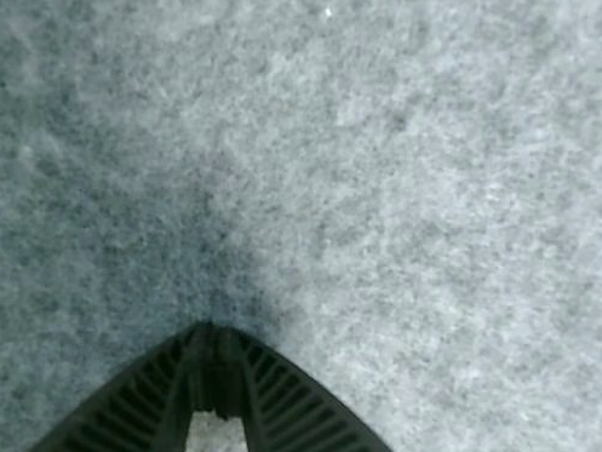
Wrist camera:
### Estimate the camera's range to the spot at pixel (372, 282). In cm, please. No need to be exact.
14 centimetres

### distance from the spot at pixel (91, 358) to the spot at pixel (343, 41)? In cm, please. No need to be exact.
10 centimetres

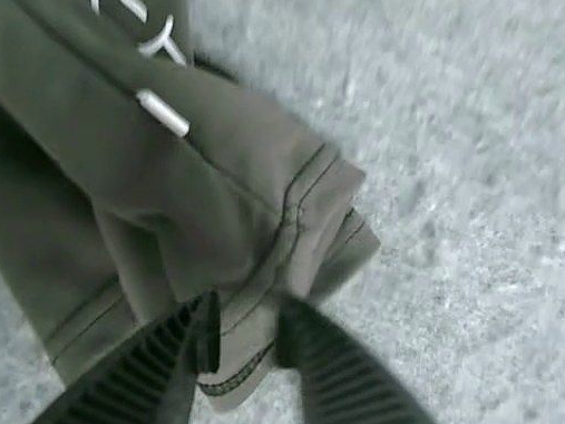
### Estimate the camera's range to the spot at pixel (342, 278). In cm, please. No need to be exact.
19 centimetres

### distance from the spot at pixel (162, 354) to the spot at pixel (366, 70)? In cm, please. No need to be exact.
15 centimetres

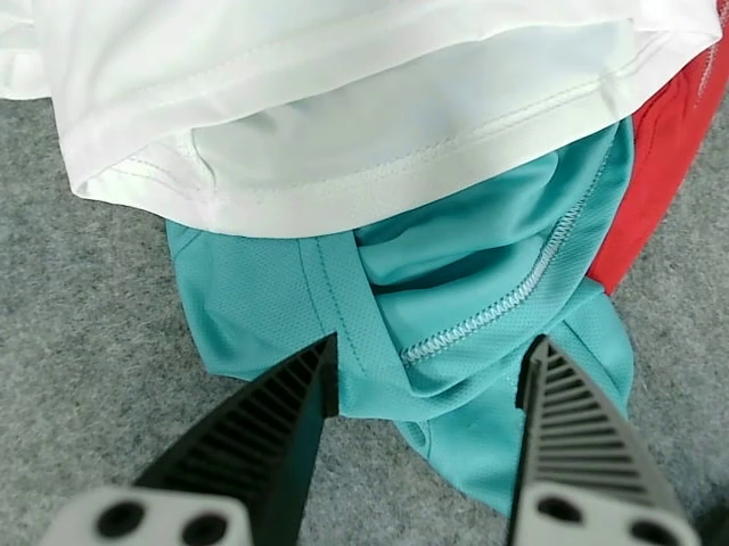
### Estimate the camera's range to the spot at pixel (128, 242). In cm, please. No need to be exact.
18 centimetres

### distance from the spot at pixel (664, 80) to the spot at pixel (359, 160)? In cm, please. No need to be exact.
13 centimetres

